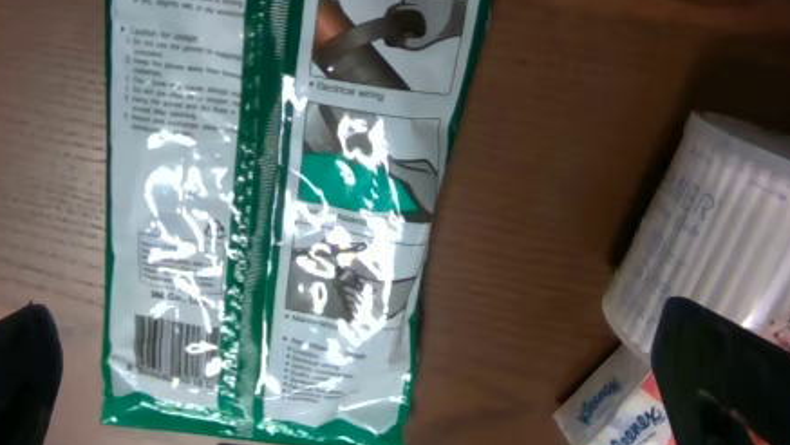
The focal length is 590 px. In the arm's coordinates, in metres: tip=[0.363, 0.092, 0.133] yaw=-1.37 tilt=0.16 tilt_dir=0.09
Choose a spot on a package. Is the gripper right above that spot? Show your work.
Package: at (290, 125)
Where the gripper would land: (342, 150)
Error right in the image ≈ -0.019 m
Error up in the image ≈ 0.008 m
Image right, in the arm's axes = (cos(yaw), sin(yaw)) = (cos(-1.37), sin(-1.37)) = (0.199, -0.980)
Image up, in the arm's axes = (-sin(yaw), cos(yaw)) = (0.980, 0.199)
Move = error right × image right + error up × image up = -0.019 × (0.199, -0.980) + 0.008 × (0.980, 0.199) = (0.004, 0.020) m
New position = tip + move = (0.363, 0.092) + (0.004, 0.020) = (0.367, 0.112) m
Distance to move = √(0.004² + 0.020²) = 0.02040 m
Lined up (within 0.02 m)? 0.02040 ≥ 0.02, so no
